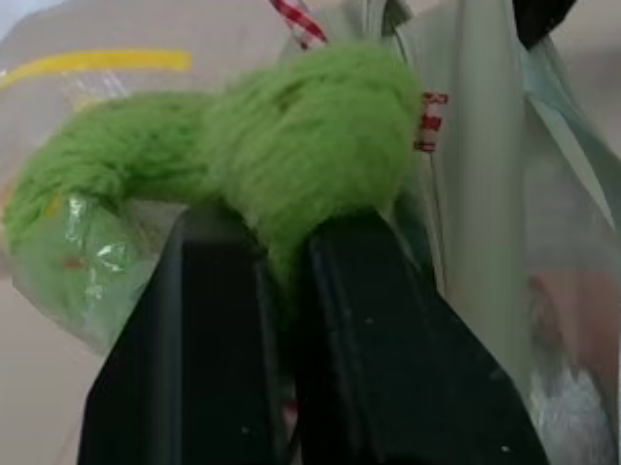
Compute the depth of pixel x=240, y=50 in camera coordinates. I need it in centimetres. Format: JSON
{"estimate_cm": 54.6}
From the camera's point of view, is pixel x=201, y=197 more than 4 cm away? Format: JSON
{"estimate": true}
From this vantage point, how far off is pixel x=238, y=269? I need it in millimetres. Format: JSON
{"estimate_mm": 71}
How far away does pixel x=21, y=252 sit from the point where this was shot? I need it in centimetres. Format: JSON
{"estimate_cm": 11.1}
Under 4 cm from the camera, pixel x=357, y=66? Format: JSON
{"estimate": false}
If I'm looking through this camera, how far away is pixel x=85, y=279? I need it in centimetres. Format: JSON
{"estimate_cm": 10.7}
